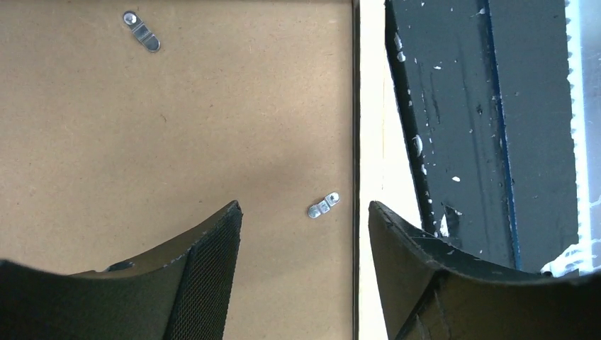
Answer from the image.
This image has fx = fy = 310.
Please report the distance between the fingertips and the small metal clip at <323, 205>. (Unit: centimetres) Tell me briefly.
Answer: Measured at the fingertips, my distance to the small metal clip at <323, 205> is 5.4 cm.
